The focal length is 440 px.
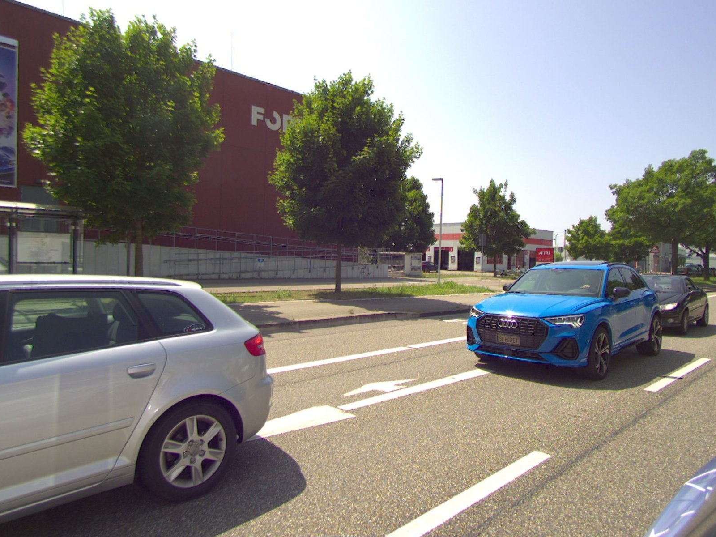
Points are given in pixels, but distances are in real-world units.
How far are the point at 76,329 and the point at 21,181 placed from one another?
71.5 feet

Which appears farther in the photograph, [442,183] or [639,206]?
[639,206]

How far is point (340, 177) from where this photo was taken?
15.1 m

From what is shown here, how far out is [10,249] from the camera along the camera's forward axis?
10731 millimetres

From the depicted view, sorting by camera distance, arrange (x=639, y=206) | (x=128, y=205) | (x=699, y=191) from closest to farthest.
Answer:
(x=128, y=205)
(x=699, y=191)
(x=639, y=206)

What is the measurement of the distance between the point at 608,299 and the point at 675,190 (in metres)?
41.4

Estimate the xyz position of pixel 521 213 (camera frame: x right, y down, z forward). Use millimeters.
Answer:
(14463, -4717, 39904)

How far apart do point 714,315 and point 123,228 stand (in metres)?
18.2

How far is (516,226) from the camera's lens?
39.4 m

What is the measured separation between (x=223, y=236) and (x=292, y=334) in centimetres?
1829

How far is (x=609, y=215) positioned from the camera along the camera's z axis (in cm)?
3857

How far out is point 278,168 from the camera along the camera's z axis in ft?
54.9

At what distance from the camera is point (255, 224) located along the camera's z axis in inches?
1098

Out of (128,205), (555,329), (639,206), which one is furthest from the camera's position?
(639,206)

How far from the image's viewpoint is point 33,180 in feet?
65.8

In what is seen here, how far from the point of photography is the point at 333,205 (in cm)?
1604

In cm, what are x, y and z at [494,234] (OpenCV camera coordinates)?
(1256, -303, 4135)

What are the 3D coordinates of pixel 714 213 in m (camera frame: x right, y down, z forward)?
(26.26, -3.92, 33.63)

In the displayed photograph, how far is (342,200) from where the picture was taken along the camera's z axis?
51.0ft

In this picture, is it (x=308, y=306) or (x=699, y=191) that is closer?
(x=308, y=306)

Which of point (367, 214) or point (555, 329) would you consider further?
point (367, 214)

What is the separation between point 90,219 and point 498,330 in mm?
11740

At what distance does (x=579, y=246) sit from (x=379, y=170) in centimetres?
4781
